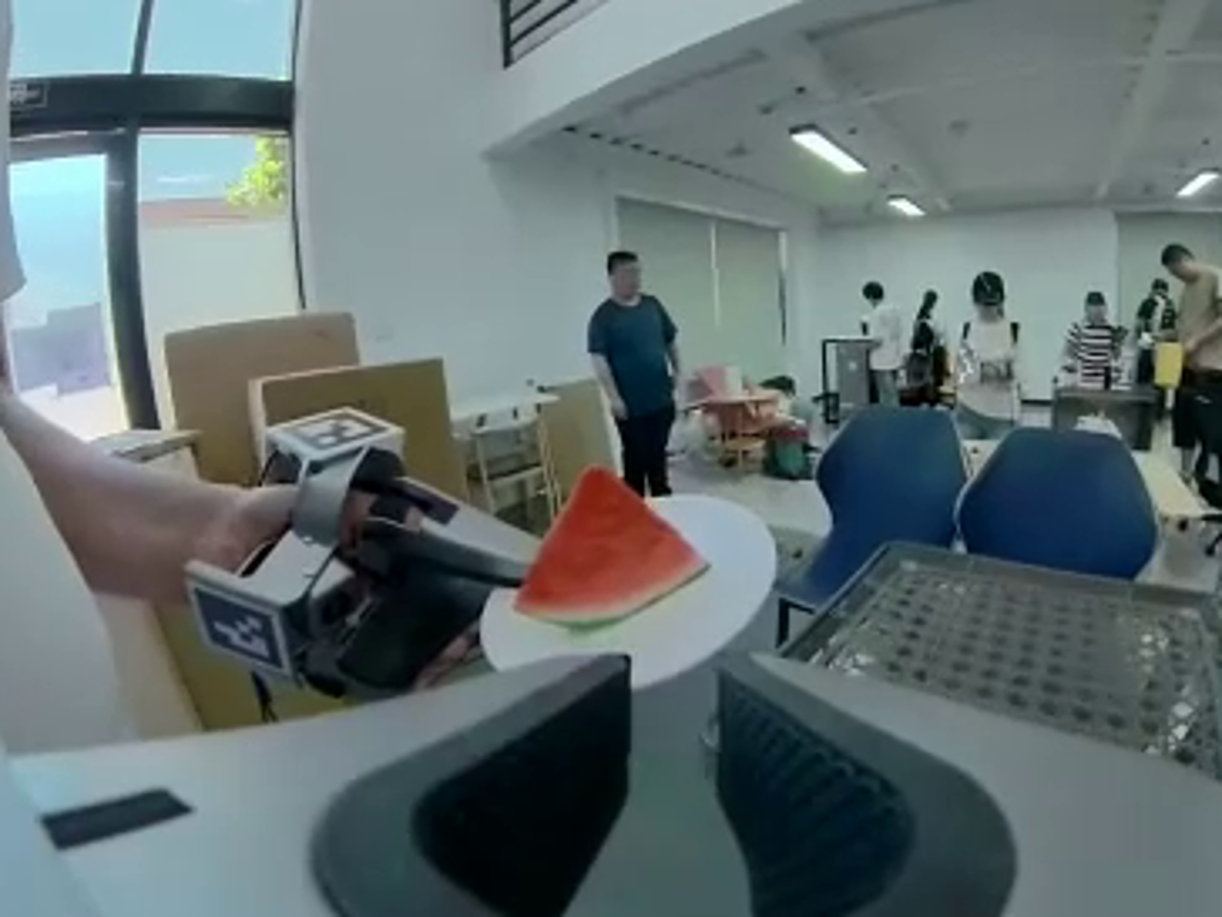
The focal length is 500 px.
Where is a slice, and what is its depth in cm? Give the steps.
Pixel: (609, 555)
Opposite edges: (562, 624), (652, 511)
Apparent size = √((652 - 562)² + (624 - 511)²) = 144 px
Actual size ≈ 6.5 cm
Distance = focal length · actual size / apparent size = 500 · 6.5 / 144 = 22.6 cm
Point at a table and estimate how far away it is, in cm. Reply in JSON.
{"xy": [1032, 649], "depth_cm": 58.4}
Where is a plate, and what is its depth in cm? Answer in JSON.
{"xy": [723, 559], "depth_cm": 24.3}
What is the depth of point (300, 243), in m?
2.440
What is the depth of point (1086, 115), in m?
2.877
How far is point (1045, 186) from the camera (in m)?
4.796
